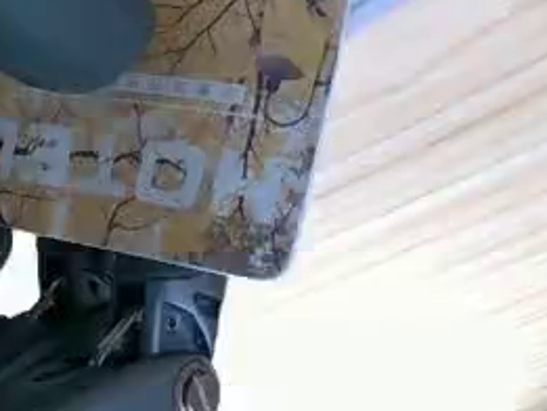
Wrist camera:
The range from the camera to the spot at pixel <432, 45> is 202 millimeters.
The camera sees the spot at pixel <416, 124> at a depth of 217 millimeters.
Seen from the camera, the spot at pixel <489, 68> lies at a depth of 207 millimeters.
Looking through the camera, the spot at pixel <464, 189> is about 232 millimeters away.
